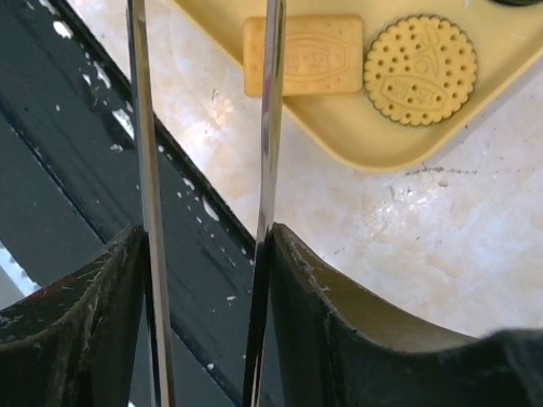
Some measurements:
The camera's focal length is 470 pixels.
From the camera's view, which side of the rectangular biscuit at column 318, row 54 should I push, right or left, to slide it toward the round biscuit at column 419, row 69? Return JSON.
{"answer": "left"}
If the photo were cut along a vertical line running between the round biscuit at column 419, row 69 and the rectangular biscuit at column 318, row 54, which piece would hold the rectangular biscuit at column 318, row 54, the left or right one? Return JSON.
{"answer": "left"}
